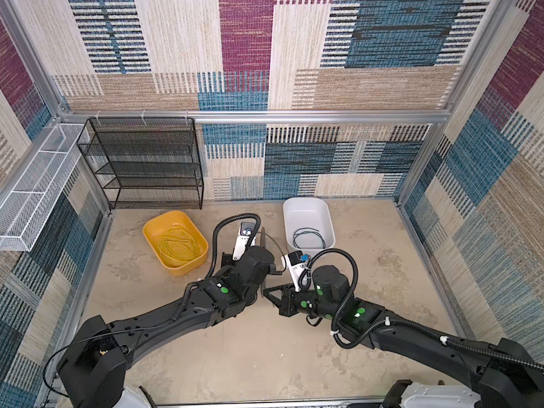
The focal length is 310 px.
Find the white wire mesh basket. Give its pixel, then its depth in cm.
(19, 222), 71.7 cm
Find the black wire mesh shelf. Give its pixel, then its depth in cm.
(139, 162), 112.6 cm
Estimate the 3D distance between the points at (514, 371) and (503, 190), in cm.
51.8
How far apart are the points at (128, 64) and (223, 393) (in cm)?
92.4
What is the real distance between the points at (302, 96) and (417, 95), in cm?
35.9
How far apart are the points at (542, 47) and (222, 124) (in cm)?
81.2
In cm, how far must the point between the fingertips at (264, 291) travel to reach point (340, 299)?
22.6
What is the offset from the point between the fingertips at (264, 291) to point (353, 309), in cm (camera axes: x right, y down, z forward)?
17.1, 0.7, -15.7
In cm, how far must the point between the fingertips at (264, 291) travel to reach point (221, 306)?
25.1
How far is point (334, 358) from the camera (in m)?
0.850
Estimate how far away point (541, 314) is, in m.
0.693
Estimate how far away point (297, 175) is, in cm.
120.1
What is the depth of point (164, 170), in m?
1.154
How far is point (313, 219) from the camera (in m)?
1.174
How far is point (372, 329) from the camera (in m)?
0.571
